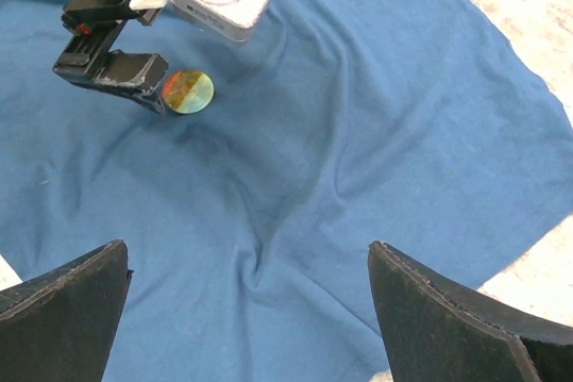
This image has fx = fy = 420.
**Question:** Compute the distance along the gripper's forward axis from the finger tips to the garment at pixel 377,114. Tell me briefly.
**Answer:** 20.8 centimetres from the fingertips.

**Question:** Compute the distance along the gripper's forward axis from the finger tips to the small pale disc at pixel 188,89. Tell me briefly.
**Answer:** 21.8 centimetres from the fingertips.

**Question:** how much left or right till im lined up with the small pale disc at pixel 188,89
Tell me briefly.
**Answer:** Looks like 6.0 centimetres left.

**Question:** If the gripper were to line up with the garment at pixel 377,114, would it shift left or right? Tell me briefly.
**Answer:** Confirmed: right.

